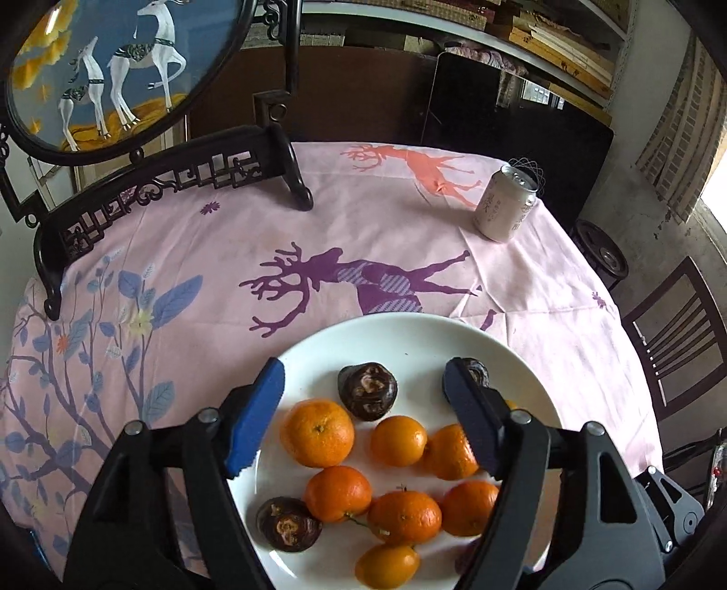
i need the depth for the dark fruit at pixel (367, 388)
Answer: Somewhere near 7 inches.
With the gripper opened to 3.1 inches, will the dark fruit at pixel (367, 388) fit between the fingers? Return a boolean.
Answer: True
